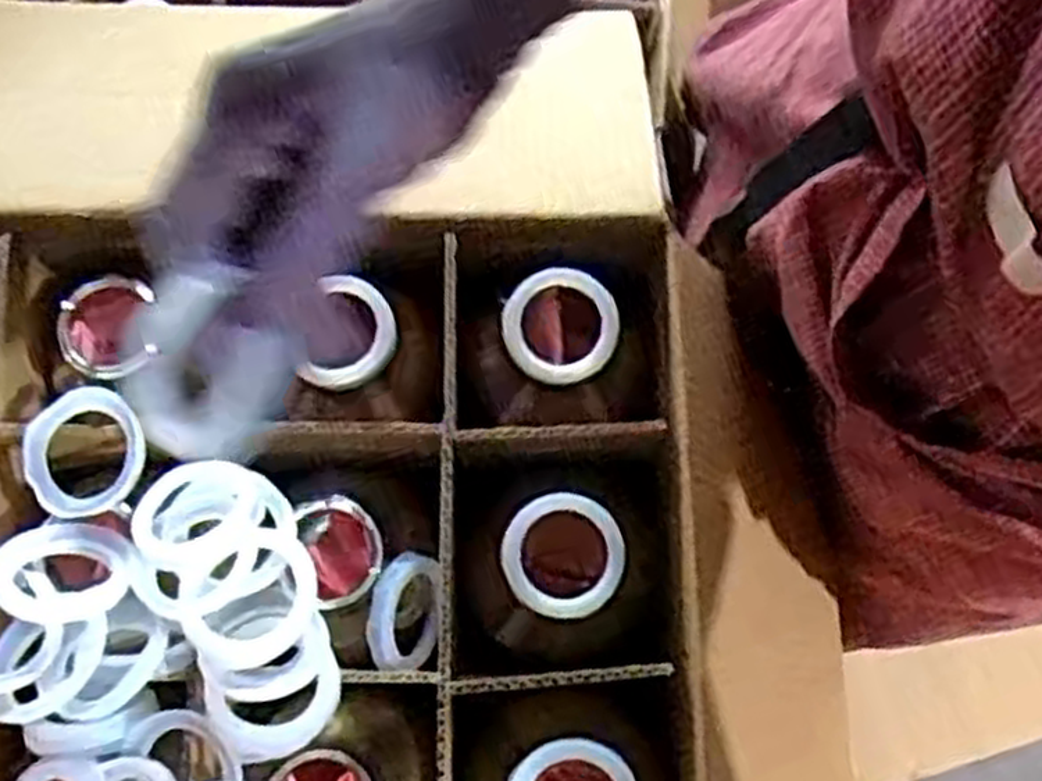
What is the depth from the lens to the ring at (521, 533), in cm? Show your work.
Edges: (564, 491), (564, 621)
Real size across the view ≈ 6.1 cm
Size in pixels = 621 - 491 = 130 px
Focal length ≈ 1040 px
Depth = focal length * real size / size in pixels = 1040 * 6.1 / 130 = 48.8 cm
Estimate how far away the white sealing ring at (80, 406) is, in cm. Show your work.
Edges: (83, 386), (83, 517)
Real size across the view ≈ 6.2 cm
Size in pixels = 517 - 386 = 131 px
Depth = focal length * real size / size in pixels = 1040 * 6.2 / 131 = 49.2 cm
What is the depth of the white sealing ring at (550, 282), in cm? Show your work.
Edges: (501, 326), (620, 326)
Real size across the view ≈ 6.0 cm
Size in pixels = 620 - 501 = 119 px
Depth = focal length * real size / size in pixels = 1040 * 6.0 / 119 = 52.4 cm
